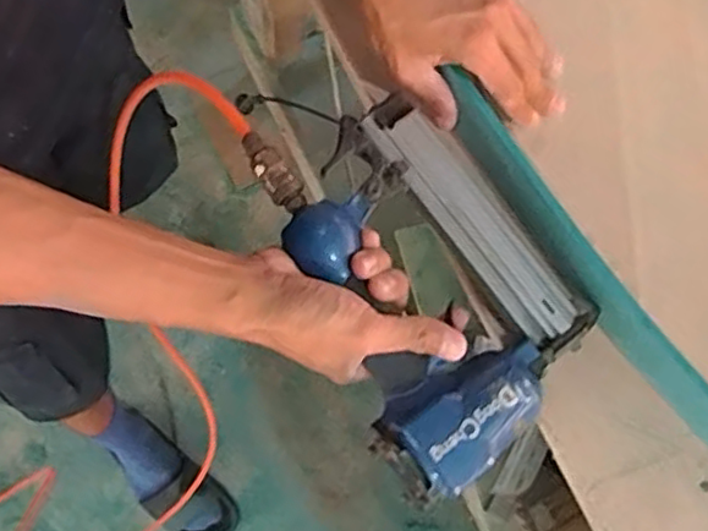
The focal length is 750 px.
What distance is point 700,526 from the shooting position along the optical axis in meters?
0.490

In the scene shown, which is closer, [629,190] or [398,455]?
[398,455]

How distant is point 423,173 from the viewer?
19.85 inches

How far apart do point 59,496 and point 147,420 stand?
0.188m

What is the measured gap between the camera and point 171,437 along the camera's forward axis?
122.3 cm

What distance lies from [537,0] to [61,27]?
1.146 ft

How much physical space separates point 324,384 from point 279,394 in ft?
0.257

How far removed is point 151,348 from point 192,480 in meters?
0.239

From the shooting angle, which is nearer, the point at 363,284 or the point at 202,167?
the point at 363,284

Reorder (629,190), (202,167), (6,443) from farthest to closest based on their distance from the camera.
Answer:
1. (202,167)
2. (6,443)
3. (629,190)

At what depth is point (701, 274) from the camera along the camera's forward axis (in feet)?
1.725

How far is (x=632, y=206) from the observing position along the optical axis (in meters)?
0.542

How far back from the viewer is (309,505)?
4.033ft

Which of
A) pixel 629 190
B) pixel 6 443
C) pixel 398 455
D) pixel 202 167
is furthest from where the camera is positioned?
pixel 202 167

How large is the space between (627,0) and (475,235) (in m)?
0.232

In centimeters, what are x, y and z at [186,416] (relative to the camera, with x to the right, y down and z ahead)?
(-28.0, 25.2, 123.7)

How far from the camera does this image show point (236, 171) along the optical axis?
139.8 cm

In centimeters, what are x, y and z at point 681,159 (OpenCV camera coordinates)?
(23.4, -7.6, 55.5)

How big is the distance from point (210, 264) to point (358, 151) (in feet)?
0.444

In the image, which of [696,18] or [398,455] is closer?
[398,455]

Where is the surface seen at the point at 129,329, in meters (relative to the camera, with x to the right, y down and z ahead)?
(-0.387, 0.111, 1.266)

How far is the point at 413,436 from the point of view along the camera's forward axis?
1.461ft

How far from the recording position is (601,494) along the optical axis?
492 mm
